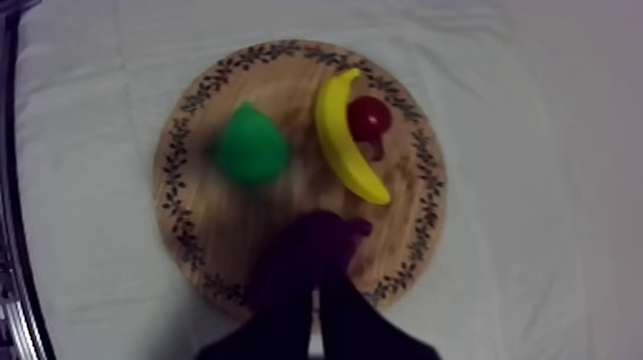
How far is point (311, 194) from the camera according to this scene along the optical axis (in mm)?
366

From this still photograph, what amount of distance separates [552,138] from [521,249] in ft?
0.56

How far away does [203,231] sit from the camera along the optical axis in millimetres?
332

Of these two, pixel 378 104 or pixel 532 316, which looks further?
pixel 532 316

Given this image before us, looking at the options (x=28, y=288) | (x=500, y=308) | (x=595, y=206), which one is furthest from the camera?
(x=595, y=206)

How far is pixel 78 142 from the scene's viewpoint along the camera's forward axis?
0.32 meters

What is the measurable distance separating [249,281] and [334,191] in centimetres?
12.2

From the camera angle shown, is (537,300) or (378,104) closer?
(378,104)

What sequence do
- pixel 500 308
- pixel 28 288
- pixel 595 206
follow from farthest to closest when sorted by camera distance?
1. pixel 595 206
2. pixel 500 308
3. pixel 28 288

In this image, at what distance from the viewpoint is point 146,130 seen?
33.6cm

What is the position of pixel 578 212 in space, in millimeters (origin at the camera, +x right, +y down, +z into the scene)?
(358, 45, 455)

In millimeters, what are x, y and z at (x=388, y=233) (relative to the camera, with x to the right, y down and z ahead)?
(57, 53, 376)

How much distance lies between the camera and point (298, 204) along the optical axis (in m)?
0.36

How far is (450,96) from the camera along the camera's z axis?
1.394 ft

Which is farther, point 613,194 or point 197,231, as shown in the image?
point 613,194

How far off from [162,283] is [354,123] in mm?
243

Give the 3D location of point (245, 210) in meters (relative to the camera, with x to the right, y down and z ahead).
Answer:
(-0.082, 0.027, 0.348)

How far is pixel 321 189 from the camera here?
369mm

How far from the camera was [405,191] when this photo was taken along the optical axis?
387mm

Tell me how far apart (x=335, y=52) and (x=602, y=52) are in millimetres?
524

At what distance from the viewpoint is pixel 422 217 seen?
0.38 metres

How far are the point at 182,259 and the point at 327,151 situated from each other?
6.77 inches

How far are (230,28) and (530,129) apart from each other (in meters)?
0.40
